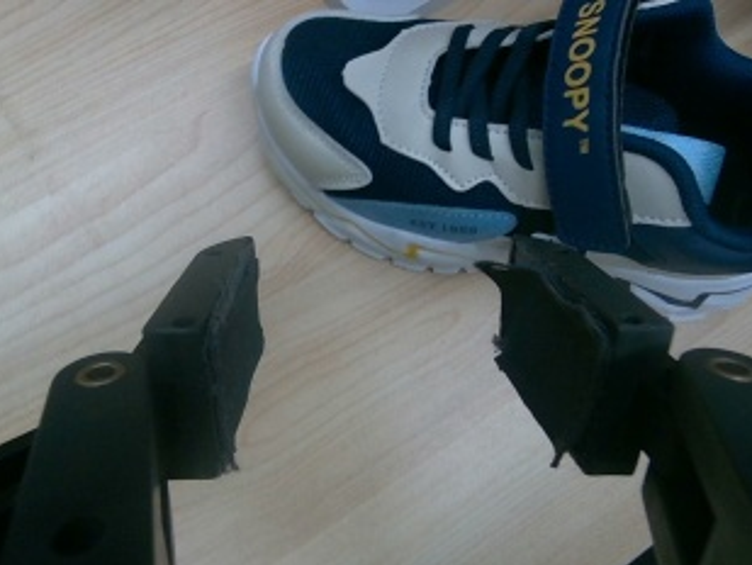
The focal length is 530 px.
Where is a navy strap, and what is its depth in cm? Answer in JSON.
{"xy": [580, 178], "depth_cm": 15.5}
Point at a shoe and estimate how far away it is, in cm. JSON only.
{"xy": [446, 127], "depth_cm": 17.8}
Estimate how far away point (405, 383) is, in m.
0.22
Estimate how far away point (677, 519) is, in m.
0.07
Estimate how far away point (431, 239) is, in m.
0.21
